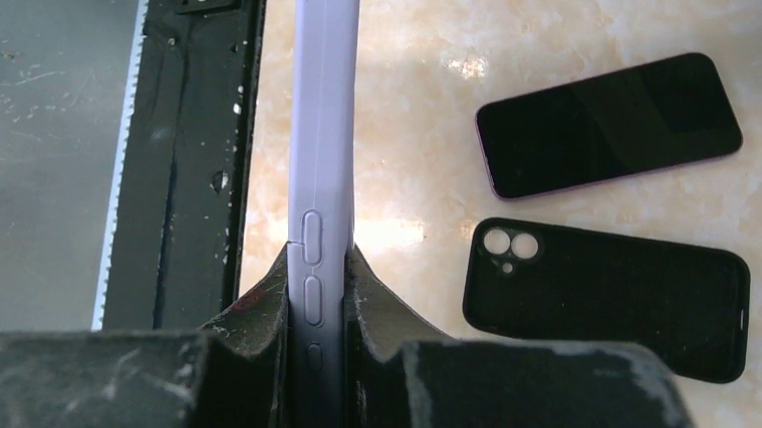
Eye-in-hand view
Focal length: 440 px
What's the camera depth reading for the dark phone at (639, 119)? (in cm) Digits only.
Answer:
27.6
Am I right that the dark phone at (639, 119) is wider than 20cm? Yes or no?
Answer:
no
